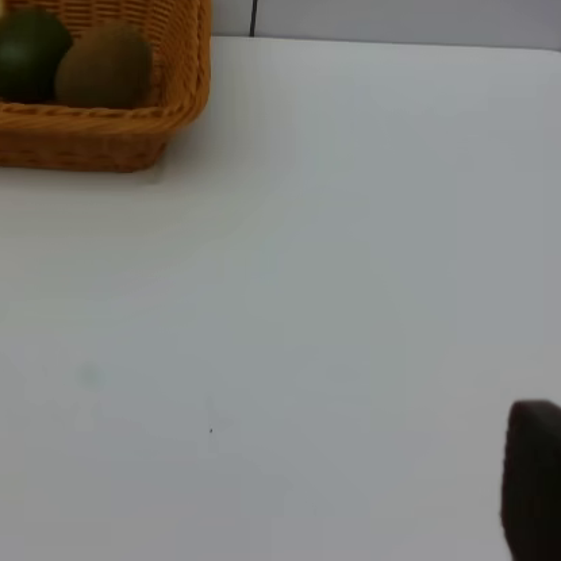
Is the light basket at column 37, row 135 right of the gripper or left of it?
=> left
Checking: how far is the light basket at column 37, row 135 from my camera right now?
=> 50.4 centimeters
